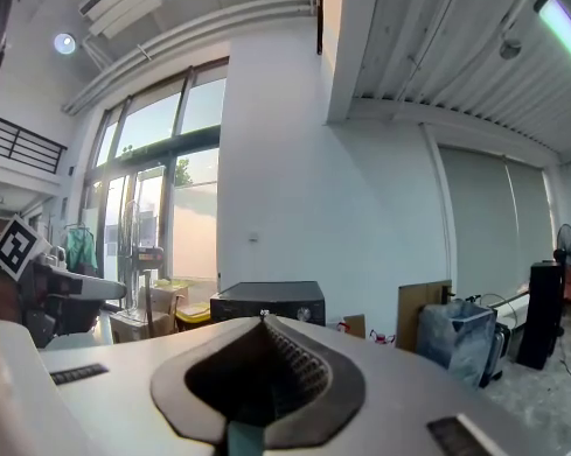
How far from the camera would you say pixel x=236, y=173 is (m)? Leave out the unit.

1.7

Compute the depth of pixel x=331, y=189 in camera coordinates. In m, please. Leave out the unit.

1.6

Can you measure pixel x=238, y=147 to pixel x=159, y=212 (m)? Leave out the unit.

1.5

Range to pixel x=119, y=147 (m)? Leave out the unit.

2.4

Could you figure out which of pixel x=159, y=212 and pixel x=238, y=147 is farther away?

pixel x=159, y=212

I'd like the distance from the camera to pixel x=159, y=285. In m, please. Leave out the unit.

1.7

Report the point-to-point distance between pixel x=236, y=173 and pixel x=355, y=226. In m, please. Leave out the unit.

1.3

